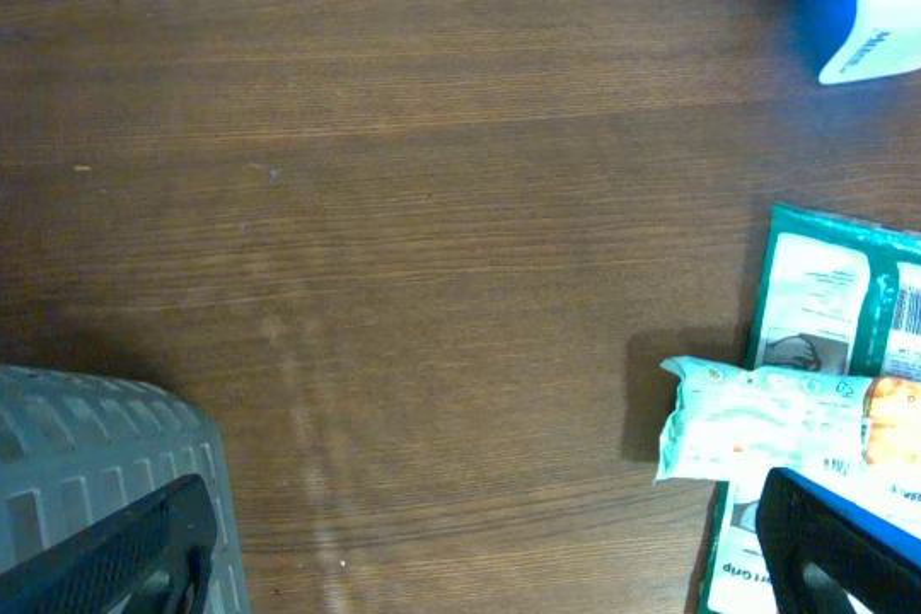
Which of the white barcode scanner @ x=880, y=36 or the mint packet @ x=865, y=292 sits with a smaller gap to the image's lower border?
the mint packet
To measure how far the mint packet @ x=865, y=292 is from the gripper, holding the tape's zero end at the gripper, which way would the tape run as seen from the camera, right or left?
right
